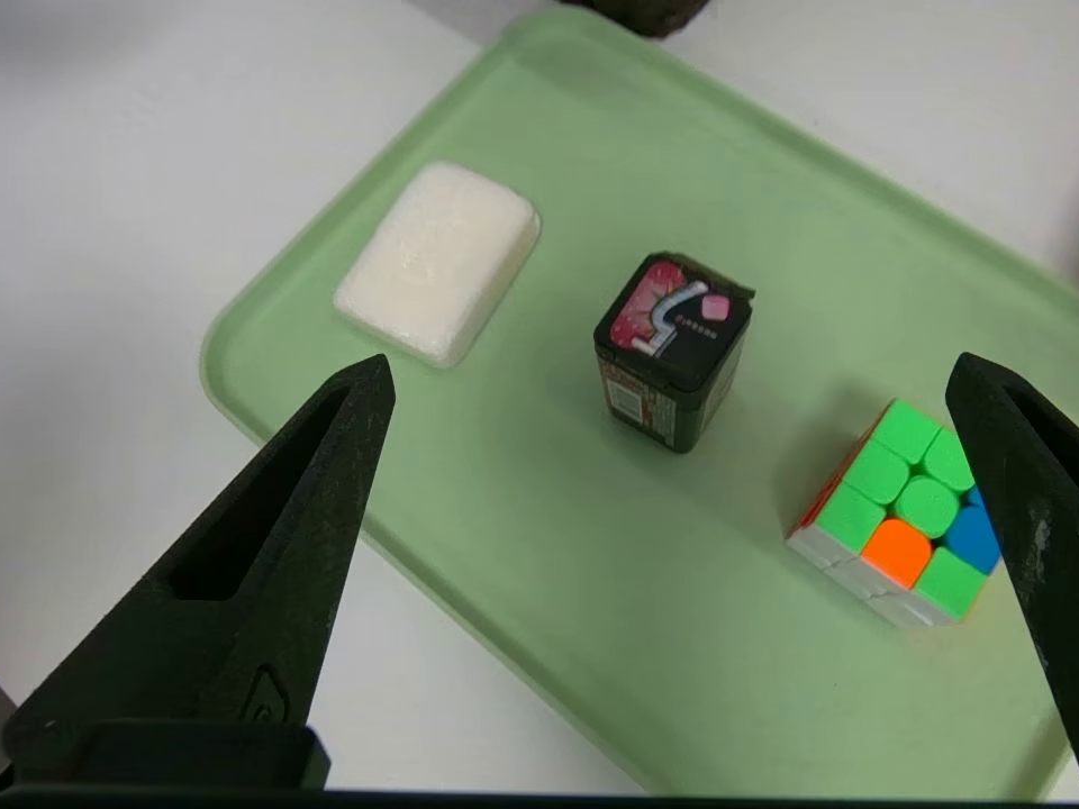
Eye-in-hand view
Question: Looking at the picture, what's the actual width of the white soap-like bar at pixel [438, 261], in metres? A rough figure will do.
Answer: 0.06 metres

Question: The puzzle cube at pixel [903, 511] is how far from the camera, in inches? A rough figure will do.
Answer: 9 inches

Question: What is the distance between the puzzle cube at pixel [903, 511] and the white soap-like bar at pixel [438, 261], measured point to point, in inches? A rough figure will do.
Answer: 8 inches

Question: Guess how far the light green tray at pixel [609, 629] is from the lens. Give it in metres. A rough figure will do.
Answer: 0.29 metres

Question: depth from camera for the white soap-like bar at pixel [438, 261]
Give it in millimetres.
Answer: 316 millimetres

